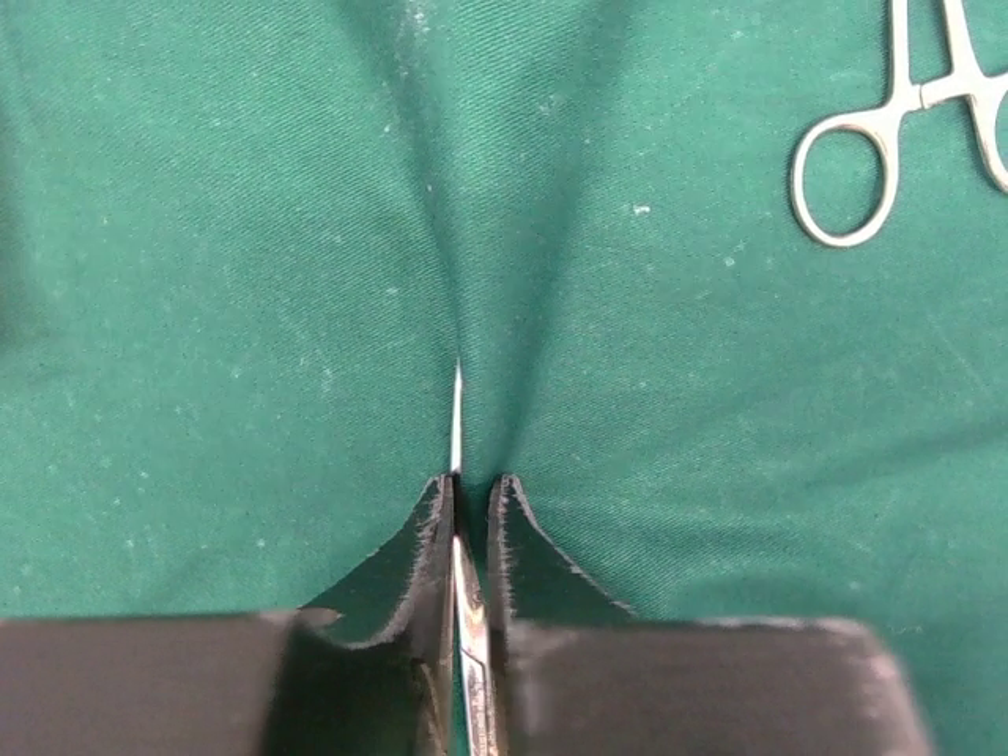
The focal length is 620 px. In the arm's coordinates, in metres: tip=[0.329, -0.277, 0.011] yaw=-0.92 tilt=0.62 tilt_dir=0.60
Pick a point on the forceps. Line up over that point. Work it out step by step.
Forceps: pixel (898, 106)
Where the gripper would land: (480, 484)
Offset right in the picture: about 0.092 m
Offset up in the picture: about 0.087 m
Picture right, in the arm's axes = (cos(yaw), sin(yaw)) = (cos(-0.92), sin(-0.92)) = (0.606, -0.796)
Picture up, in the arm's axes = (-sin(yaw), cos(yaw)) = (0.796, 0.606)
Move = offset right * picture right + offset up * picture up = 0.092 * (0.606, -0.796) + 0.087 * (0.796, 0.606) = (0.125, -0.021) m
Target = tip + move = (0.329, -0.277) + (0.125, -0.021) = (0.454, -0.298) m
Length of the move = sqrt(0.125^2 + (-0.021)^2) = 0.127 m
Lined up already (within 0.02 m)? 0.127 >= 0.02, so no
